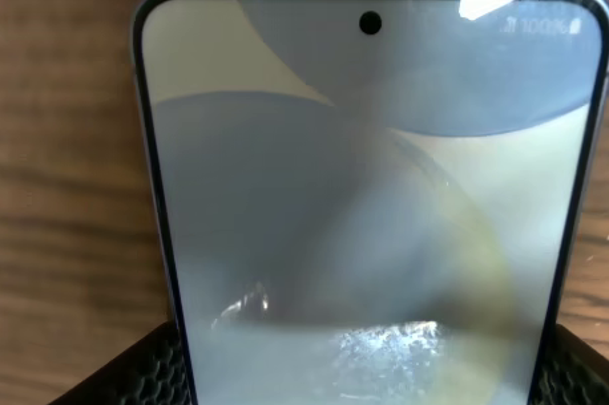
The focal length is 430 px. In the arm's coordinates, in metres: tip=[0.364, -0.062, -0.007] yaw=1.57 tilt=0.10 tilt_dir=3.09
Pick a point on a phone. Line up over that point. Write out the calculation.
Phone: pixel (370, 114)
Going straight down, the gripper lands at: (345, 350)
Error right in the picture ≈ 0.004 m
Error up in the picture ≈ 0.053 m
Picture right, in the arm's axes = (cos(yaw), sin(yaw)) = (cos(1.57), sin(1.57)) = (0.001, 1.000)
Picture up, in the arm's axes = (-sin(yaw), cos(yaw)) = (-1.000, 0.001)
Move = error right * picture right + error up * picture up = 0.004 * (0.001, 1.000) + 0.053 * (-1.000, 0.001) = (-0.053, 0.004) m
Goal = tip + move = (0.364, -0.062) + (-0.053, 0.004) = (0.311, -0.058) m
Distance to move = sqrt((-0.053)^2 + 0.004^2) = 0.053 m
Lined up to begin with (within 0.02 m)? 0.053 >= 0.02, so no
